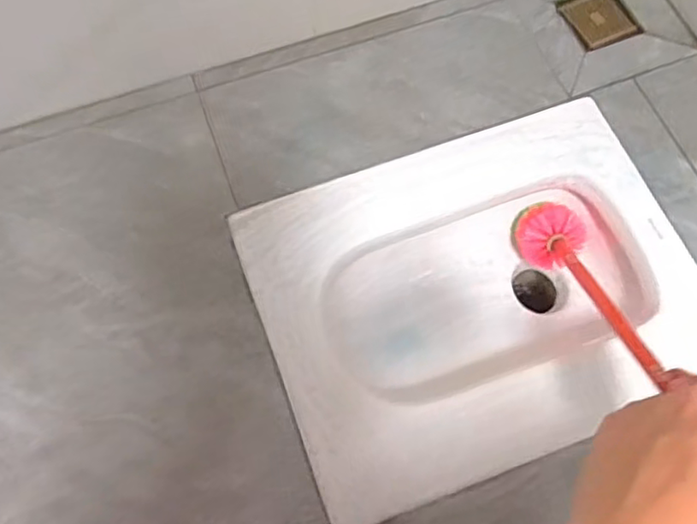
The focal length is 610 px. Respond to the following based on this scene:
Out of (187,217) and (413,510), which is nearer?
(413,510)

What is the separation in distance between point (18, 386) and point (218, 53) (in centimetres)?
52.3

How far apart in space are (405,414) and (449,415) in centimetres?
5.0

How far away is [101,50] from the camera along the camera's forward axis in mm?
807

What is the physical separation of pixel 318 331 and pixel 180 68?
1.431 ft

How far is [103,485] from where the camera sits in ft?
2.204

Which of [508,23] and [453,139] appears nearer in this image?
[453,139]

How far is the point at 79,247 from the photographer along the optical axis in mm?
773

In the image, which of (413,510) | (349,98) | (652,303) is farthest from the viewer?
(349,98)

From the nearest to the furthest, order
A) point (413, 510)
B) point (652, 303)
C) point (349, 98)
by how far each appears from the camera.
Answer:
point (413, 510) < point (652, 303) < point (349, 98)

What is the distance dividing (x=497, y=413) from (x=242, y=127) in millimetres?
499

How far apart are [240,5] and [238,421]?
580 millimetres

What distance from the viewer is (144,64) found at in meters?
0.837

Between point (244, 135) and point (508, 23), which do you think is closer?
point (244, 135)

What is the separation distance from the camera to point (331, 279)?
763mm

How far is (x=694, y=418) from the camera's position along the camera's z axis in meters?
0.248

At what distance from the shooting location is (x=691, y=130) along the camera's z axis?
0.851 m

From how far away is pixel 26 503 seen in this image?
64.9 cm

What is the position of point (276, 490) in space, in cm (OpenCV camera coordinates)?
(-8.0, 25.3, 67.9)

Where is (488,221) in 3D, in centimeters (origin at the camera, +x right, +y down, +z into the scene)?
(22.0, -6.4, 96.2)

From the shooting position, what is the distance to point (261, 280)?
0.752 metres

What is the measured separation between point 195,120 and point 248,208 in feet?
0.542

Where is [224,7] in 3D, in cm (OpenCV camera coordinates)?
(-17.8, -36.6, 85.3)
